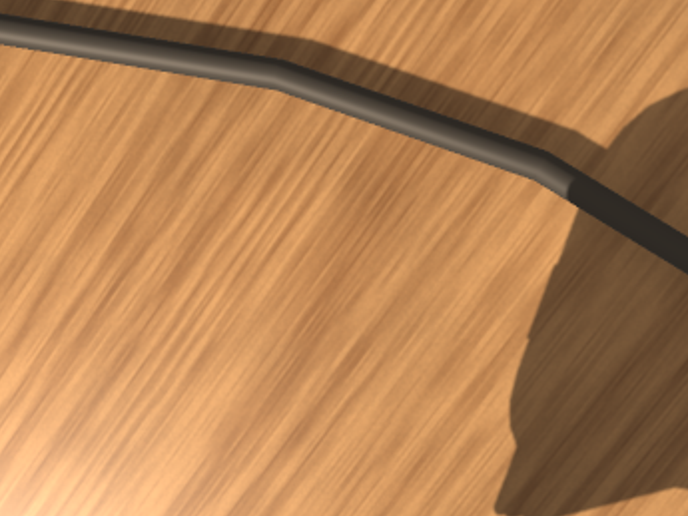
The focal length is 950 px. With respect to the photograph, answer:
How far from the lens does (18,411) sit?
0.179 metres

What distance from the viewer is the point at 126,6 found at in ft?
0.542

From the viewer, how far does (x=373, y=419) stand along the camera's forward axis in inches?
6.48

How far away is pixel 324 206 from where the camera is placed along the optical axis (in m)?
0.162

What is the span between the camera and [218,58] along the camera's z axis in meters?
0.157

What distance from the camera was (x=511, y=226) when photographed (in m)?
0.155

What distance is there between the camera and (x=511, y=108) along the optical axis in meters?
0.153

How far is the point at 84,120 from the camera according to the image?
0.169 metres

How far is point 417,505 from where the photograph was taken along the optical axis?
16.5 cm
